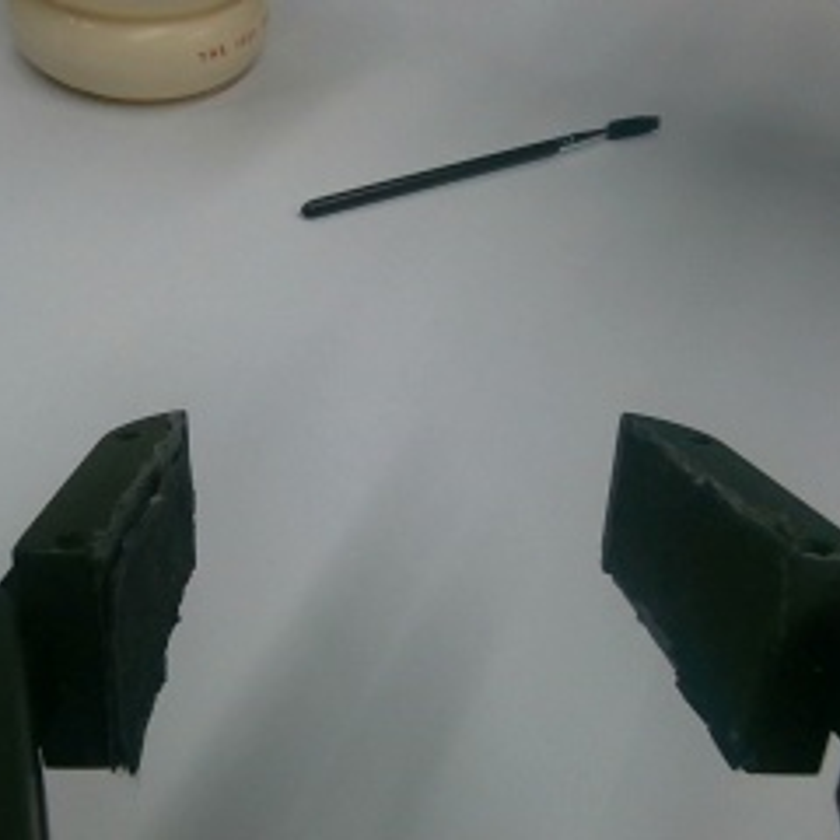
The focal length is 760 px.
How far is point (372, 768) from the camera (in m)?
0.163
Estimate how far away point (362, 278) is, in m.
0.250
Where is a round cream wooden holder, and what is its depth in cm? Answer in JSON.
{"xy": [138, 40], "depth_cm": 27.0}
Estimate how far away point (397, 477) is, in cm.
20.7
